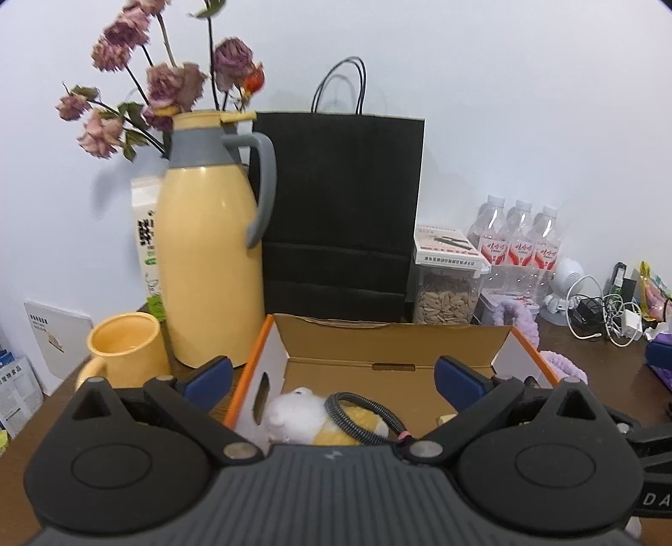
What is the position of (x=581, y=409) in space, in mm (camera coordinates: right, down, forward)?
(75, 41, 68)

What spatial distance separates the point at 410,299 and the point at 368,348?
0.15 m

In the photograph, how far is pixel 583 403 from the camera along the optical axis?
2.68 inches

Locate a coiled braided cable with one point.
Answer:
(358, 413)

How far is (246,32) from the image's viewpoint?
44.2 centimetres

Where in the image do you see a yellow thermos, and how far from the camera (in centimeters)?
[209, 268], 32.9 centimeters

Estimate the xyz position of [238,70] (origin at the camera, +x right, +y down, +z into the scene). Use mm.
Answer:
(-120, -250, 320)

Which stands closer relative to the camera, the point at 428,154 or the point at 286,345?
the point at 286,345

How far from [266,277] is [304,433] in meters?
0.30

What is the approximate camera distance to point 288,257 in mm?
484

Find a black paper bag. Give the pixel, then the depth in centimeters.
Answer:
(341, 213), 45.6 centimeters

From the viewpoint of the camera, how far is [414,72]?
45.8cm

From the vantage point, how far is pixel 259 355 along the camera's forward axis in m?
0.31

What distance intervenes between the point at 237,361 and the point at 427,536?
1.243ft

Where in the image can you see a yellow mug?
[124,351]

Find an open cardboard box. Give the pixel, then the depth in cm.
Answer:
(392,345), 39.3 cm

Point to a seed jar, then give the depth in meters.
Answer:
(447,294), 0.466 meters

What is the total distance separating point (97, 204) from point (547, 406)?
838 millimetres

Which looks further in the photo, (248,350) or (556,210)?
(556,210)

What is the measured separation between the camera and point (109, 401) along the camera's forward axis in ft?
0.22

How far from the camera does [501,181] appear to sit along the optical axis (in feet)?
1.69

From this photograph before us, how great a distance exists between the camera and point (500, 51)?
0.42m
